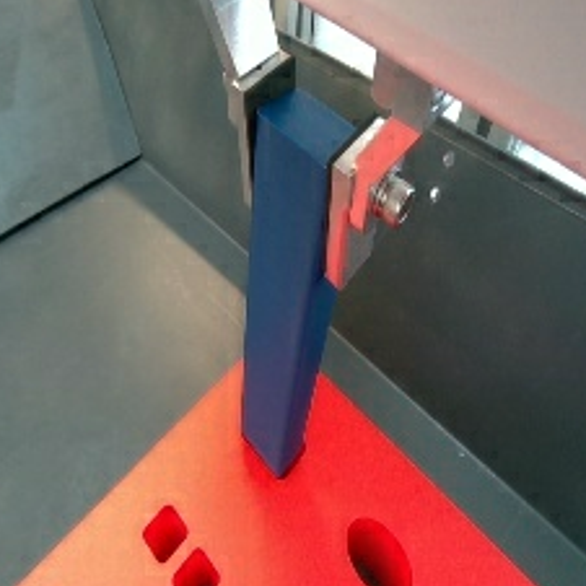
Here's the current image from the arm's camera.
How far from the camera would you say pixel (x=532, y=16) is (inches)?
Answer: 2.4 inches
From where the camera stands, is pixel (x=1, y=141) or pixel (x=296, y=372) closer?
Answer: Pixel (x=296, y=372)
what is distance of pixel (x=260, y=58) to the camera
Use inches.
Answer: 5.1 inches
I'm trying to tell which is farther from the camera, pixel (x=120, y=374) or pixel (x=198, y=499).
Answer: Pixel (x=120, y=374)
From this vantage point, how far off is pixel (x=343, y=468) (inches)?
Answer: 9.1 inches
